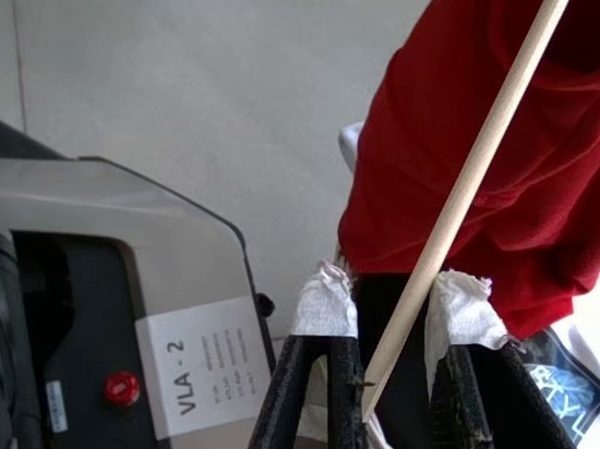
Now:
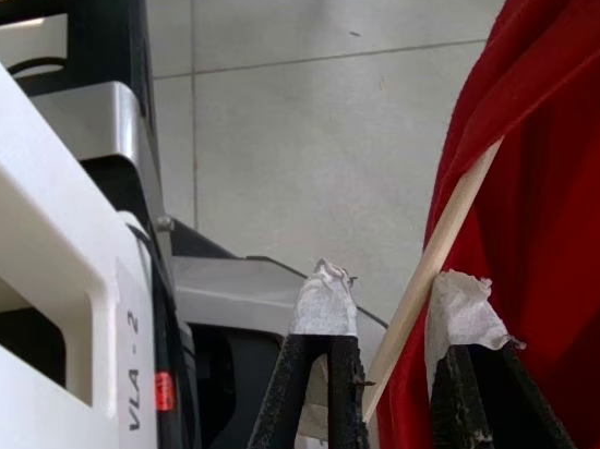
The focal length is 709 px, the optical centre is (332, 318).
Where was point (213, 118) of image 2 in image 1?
[36, 7]
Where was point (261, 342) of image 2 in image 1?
[101, 249]
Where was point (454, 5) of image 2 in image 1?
out of view
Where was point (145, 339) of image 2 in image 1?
out of view
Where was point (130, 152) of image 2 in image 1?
out of view
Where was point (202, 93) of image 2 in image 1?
out of view
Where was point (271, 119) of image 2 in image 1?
[102, 10]
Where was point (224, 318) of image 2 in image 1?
[55, 224]
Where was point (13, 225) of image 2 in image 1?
out of view
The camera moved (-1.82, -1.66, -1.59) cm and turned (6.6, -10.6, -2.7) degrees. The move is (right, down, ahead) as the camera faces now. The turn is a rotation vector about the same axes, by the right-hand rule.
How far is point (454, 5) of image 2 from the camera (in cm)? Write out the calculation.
In image 1: out of view, so can't triangulate
Depth ≈ 115.2 cm
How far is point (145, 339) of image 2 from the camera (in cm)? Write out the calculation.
In image 1: out of view, so can't triangulate
Depth ≈ 36.5 cm
